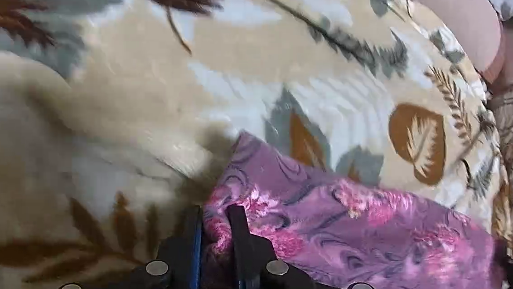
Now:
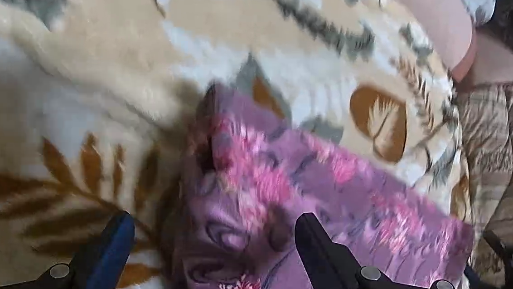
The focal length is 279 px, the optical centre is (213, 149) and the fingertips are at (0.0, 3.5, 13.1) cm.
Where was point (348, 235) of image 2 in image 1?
[386, 275]
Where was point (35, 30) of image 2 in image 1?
[54, 81]
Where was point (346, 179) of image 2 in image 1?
[381, 222]
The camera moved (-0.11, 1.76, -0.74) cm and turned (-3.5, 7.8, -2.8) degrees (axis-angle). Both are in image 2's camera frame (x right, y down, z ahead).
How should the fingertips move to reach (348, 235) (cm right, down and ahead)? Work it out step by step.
In image 1: (386, 275)
Lens distortion: too large to triangulate
Depth by eye: about 16.3 cm
Right of the camera: about 8.9 cm
Down from the camera: about 5.6 cm
From the fingertips = (right, down, depth) - fingertips = (8.9, 5.6, 16.3) - (0.0, 3.5, 13.1) = (8.9, 2.1, 3.2) cm
Is that point where the fingertips would close? no
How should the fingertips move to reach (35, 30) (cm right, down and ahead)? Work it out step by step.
In image 1: (54, 81)
Lens distortion: too large to triangulate
Depth by eye: about 11.1 cm
Right of the camera: about -9.1 cm
Down from the camera: about -6.0 cm
From the fingertips = (right, down, depth) - fingertips = (-9.1, -6.0, 11.1) - (0.0, 3.5, 13.1) = (-9.1, -9.5, -2.0) cm
Is that point where the fingertips would close? no
